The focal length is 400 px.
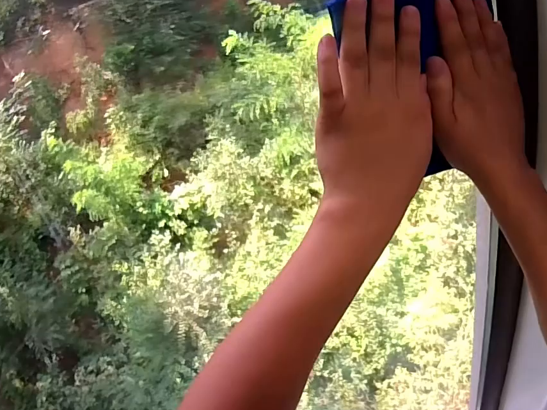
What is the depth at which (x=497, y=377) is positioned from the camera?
0.535 meters

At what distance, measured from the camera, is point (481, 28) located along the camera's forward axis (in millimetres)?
282

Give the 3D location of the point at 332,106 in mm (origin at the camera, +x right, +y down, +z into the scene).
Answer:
(41, -72, 279)

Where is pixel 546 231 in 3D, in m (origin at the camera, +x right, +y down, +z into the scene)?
(0.224, 0.018, 0.269)

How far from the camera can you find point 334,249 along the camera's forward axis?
0.272m

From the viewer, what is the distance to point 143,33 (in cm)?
856.2

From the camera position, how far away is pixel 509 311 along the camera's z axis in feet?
1.482

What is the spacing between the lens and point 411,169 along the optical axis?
288 millimetres

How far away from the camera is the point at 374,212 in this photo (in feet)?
0.915

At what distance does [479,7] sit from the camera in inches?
10.80

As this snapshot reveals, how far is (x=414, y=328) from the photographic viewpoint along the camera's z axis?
4.603 m
